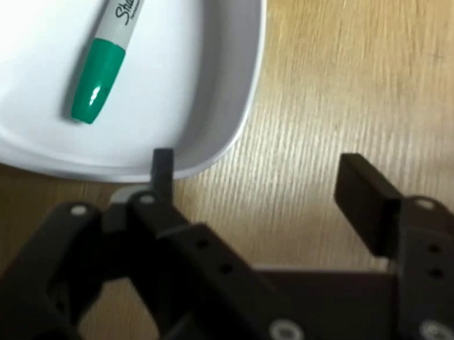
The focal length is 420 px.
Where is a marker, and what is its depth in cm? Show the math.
Location: (117, 32)
Opposite edges: (100, 19), (133, 31)
Size in pixels = √((133 - 100)² + (31 - 19)²) = 35 px
Actual size ≈ 2.3 cm
Depth = focal length × actual size / size in pixels = 420 × 2.3 / 35 = 27.6 cm
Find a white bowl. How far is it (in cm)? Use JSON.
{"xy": [21, 29], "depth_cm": 28.0}
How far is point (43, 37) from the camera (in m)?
0.282
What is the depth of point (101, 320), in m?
0.269
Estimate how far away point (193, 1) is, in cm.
30.1
